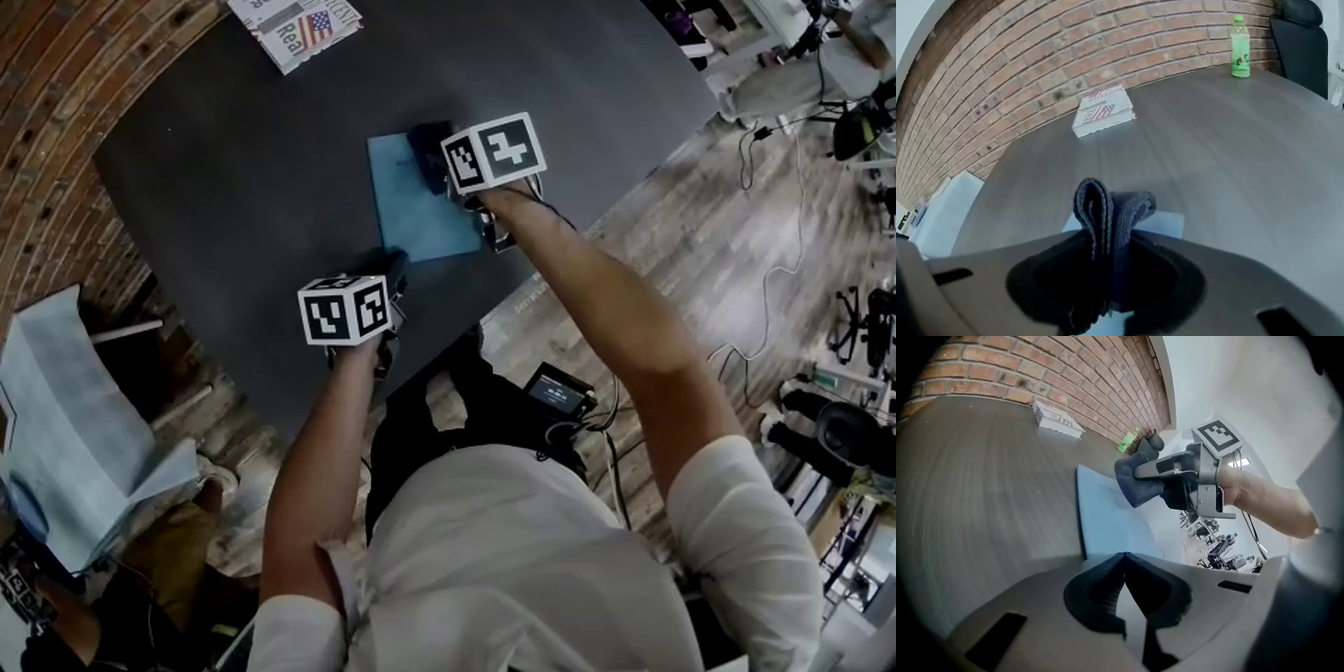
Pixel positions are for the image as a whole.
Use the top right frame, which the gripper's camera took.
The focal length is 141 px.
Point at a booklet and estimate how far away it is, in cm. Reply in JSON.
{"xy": [1104, 109], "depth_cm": 38.4}
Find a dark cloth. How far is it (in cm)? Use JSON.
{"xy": [1110, 205], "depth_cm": 9.6}
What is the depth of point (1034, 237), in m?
0.205
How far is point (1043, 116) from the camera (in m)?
0.585
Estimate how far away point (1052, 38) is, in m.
0.395
